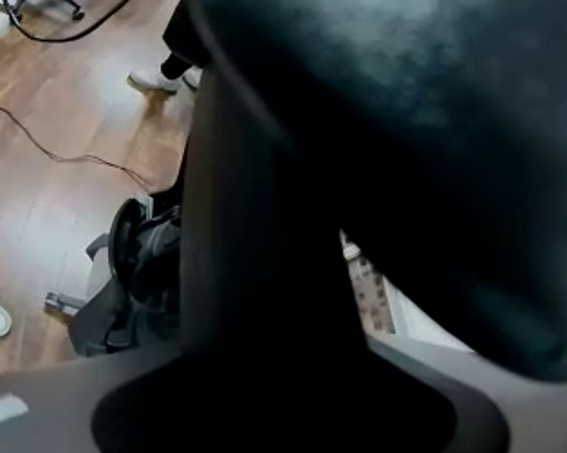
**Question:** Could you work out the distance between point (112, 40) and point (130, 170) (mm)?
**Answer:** 946

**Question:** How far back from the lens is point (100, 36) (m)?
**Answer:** 1.223

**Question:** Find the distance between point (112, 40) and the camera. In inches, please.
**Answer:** 50.5

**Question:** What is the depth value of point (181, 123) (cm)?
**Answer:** 142.0

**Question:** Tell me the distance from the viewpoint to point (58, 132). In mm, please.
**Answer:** 933

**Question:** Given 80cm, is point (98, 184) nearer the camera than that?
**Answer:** No

